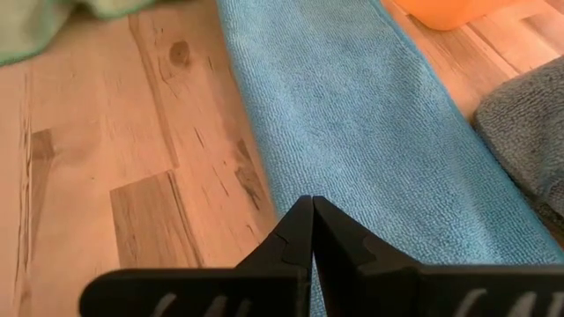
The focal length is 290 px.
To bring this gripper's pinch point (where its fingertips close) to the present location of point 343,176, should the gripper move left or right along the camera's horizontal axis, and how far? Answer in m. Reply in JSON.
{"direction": "right", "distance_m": 0.023}

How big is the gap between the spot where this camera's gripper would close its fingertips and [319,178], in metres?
0.061

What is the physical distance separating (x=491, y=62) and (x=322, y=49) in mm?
137

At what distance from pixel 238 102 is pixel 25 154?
0.142 metres

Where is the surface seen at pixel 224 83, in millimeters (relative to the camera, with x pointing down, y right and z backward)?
(-57, -47, -216)

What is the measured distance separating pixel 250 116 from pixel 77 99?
0.426ft

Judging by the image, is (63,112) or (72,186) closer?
(72,186)

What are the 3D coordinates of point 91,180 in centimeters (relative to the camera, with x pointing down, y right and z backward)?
(1.3, -12.3, -17.8)

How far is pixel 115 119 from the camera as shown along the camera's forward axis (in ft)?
0.656

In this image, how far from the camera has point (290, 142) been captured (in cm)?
18.0

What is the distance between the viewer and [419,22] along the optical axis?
252 mm

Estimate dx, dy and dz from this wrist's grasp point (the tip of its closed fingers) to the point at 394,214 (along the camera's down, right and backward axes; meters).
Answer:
(0.012, 0.049, -0.051)

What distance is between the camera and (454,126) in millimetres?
187

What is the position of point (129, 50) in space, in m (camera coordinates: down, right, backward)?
(-0.088, -0.128, -0.231)

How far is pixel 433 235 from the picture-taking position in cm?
15.4

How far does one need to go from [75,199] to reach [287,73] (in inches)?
6.31

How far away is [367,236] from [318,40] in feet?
0.639

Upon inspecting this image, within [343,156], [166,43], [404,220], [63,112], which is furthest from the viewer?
[166,43]

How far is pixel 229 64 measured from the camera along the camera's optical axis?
0.738 ft

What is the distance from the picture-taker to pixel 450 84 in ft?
0.719

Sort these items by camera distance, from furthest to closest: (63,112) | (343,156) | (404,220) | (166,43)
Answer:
(166,43) → (63,112) → (343,156) → (404,220)

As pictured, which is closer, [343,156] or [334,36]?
[343,156]

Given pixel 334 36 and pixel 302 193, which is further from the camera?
pixel 334 36

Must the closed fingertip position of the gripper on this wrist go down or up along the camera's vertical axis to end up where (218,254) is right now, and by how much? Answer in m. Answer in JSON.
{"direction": "down", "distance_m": 0.034}

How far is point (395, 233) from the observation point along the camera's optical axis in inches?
6.08

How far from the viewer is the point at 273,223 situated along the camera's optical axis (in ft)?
0.550

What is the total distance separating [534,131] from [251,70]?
17.6cm
